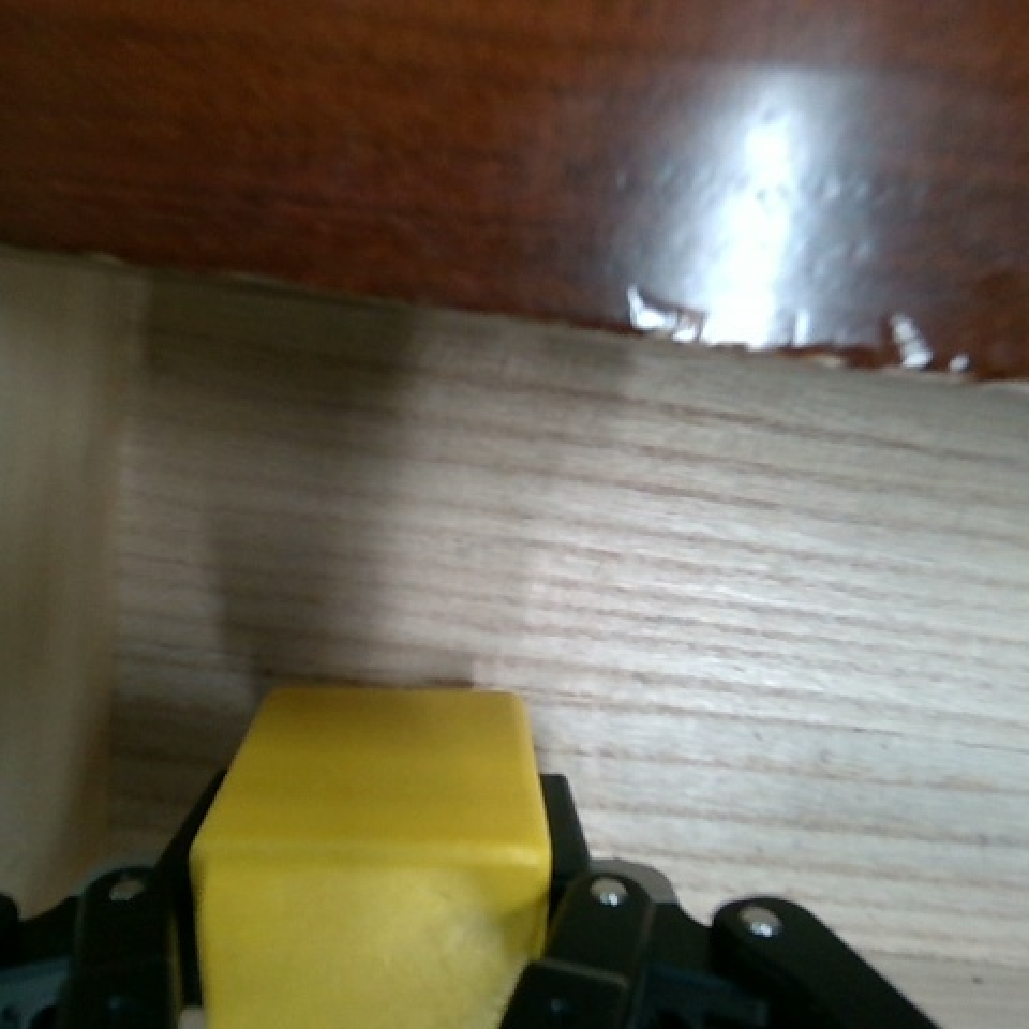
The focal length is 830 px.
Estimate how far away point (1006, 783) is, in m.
0.190
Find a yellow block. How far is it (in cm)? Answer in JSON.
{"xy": [371, 852], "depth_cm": 11.2}
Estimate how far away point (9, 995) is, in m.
0.102
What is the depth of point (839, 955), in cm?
10.0
